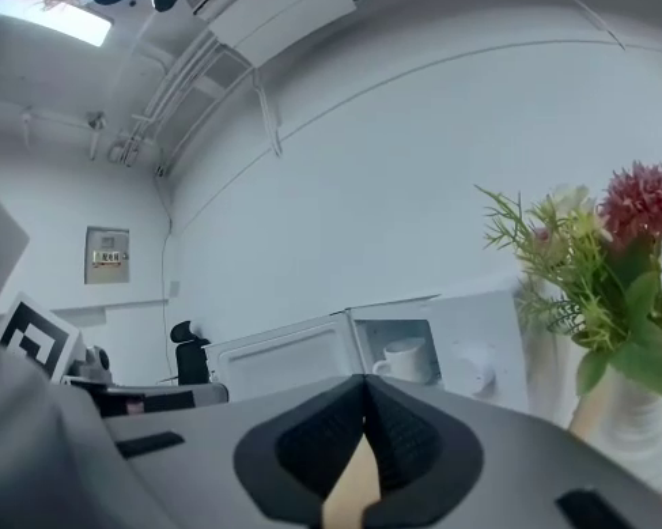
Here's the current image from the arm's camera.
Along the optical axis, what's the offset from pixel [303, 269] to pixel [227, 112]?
628 mm
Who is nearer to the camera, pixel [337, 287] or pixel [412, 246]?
Pixel [412, 246]
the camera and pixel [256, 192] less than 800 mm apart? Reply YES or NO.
NO
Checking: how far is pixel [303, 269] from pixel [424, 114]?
1031 mm
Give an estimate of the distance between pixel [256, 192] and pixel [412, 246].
1135 mm
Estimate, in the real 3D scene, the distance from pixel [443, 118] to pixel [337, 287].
991 mm
